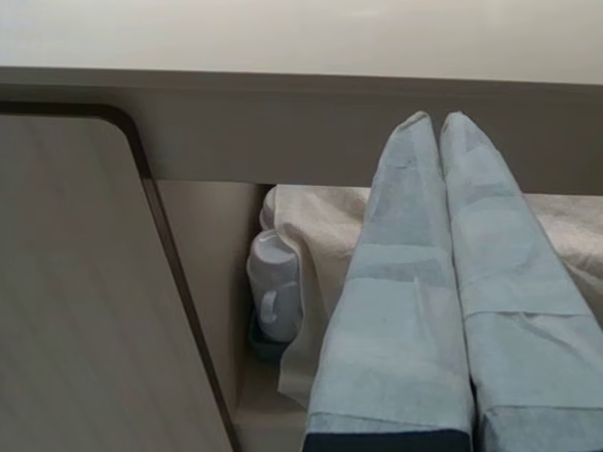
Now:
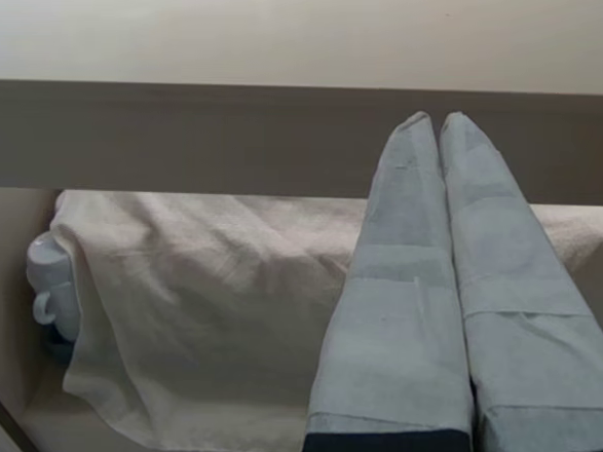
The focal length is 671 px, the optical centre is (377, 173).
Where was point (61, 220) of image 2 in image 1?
[283, 218]
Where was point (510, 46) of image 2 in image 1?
out of view
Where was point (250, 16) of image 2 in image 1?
[600, 17]
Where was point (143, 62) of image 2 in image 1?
[527, 61]
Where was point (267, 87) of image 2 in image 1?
out of view
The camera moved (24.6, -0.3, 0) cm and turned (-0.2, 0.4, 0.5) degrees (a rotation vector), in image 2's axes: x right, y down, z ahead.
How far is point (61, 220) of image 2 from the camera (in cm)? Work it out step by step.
Match in image 1: (283, 218)
Lens distortion: small
With the camera's turn undone = (283, 218) rotated by (0.2, -0.4, -0.5) degrees = (279, 217)
Parallax in x = 279 − 61 = 218 px
Pixels from centre = 279 − 377 = -98 px
Depth = (focal length × move right − pixels from centre × move ahead) / parallax = (671 × 24.6 − (-98) × 0) / 218 = (16506.6 − 0) / 218 = 16506.6 / 218 = 75.7 cm
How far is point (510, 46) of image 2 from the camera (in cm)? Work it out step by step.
Match in image 1: out of view, so can't triangulate
Estimated depth ≈ 44.8 cm
